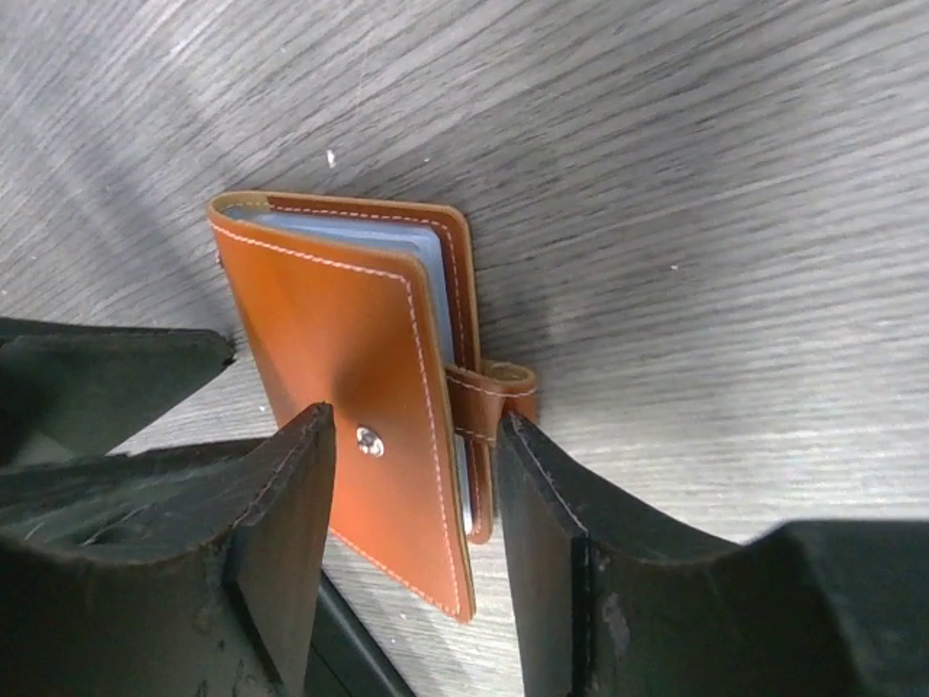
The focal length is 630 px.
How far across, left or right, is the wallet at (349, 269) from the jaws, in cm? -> Left 1.2 centimeters
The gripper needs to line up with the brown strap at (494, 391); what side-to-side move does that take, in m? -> Right 0.018 meters
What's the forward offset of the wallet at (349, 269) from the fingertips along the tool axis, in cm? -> 0.9 centimeters
